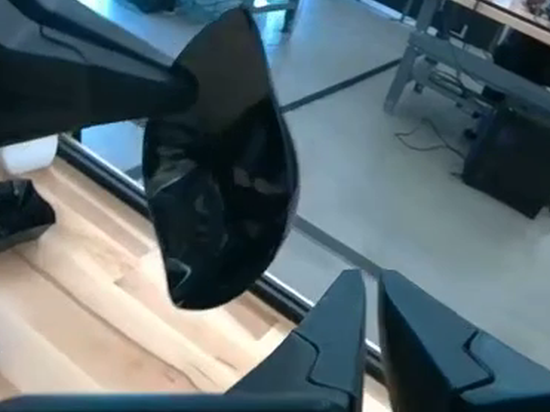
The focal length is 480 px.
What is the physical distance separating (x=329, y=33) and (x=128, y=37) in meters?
4.13

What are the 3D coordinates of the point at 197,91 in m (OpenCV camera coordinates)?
(-0.028, -0.042, 0.184)

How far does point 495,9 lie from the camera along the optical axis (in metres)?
2.35

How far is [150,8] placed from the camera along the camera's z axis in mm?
3491

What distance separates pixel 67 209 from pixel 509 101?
7.895ft

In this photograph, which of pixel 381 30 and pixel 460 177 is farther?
pixel 381 30

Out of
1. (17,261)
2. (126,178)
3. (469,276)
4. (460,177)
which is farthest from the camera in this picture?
(460,177)

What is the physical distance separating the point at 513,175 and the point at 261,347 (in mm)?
2360

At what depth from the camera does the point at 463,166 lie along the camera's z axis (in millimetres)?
2728

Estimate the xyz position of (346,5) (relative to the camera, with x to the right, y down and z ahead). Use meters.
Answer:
(0.718, -2.005, 4.795)

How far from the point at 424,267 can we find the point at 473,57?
1.37m

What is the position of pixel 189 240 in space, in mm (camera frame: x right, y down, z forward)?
(-31, 13, 187)

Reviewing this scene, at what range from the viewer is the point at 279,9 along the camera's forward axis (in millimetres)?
3597

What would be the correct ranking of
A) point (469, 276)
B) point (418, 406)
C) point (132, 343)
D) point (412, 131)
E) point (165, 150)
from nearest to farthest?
1. point (418, 406)
2. point (165, 150)
3. point (132, 343)
4. point (469, 276)
5. point (412, 131)

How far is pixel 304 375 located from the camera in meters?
0.06

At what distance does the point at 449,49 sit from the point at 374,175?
948 mm

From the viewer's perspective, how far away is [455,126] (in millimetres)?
3197

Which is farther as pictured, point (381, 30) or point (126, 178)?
point (381, 30)

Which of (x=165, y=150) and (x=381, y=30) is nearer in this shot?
(x=165, y=150)

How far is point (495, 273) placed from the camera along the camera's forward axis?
2.09 metres

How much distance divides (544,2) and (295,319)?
266.0cm

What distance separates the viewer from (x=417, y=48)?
114.99 inches

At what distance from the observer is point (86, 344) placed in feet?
1.58
